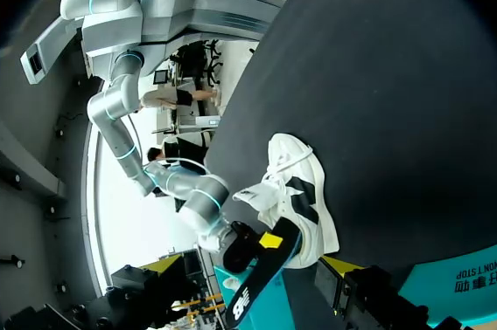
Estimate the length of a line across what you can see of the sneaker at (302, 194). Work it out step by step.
Real size ≈ 14.5 cm
Endpoints: (266, 223), (324, 178)
Size in the image = √((324 - 266)² + (223 - 178)²) = 73 px
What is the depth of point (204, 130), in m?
2.91
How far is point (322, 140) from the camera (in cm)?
33.8
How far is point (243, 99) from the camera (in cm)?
60.0
